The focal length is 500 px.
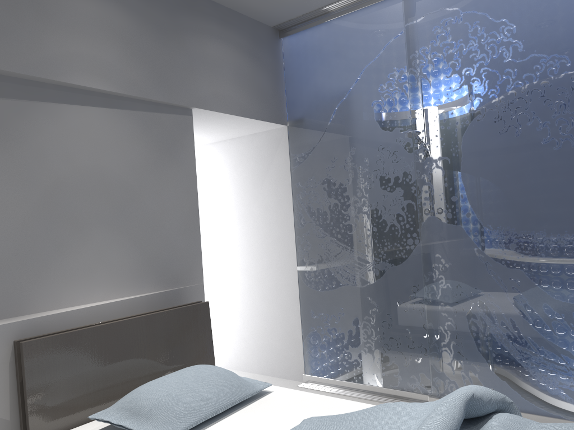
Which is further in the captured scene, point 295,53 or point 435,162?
point 295,53

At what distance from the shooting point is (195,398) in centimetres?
208

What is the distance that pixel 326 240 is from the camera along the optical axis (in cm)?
365

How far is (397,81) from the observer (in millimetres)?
3268

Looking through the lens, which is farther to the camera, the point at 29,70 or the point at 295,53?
the point at 295,53

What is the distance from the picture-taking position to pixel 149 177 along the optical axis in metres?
2.84

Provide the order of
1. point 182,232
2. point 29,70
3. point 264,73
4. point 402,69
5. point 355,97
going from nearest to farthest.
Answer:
point 29,70, point 182,232, point 402,69, point 355,97, point 264,73

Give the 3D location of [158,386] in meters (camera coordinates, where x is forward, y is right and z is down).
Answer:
(2.12, -0.55, 0.73)

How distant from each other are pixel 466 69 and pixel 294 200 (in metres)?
1.53

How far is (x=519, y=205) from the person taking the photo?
2801 millimetres

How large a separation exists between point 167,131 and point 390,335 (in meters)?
1.96

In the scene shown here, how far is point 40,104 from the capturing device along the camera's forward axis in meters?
2.38

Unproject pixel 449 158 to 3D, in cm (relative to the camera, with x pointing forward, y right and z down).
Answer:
(304, 99, -34)

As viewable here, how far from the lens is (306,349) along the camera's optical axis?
3.80 m

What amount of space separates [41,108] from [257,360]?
2.63m

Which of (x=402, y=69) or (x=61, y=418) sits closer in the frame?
(x=61, y=418)

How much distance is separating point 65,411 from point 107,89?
1.58 metres

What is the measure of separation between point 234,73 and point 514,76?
5.82 ft

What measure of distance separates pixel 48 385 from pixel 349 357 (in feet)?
6.83

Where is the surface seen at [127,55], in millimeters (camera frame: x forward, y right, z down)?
(2731, -876, -879)

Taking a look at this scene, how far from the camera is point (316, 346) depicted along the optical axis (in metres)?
3.73

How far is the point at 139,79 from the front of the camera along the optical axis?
2782 millimetres

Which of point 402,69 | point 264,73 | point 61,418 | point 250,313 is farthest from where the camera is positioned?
point 250,313
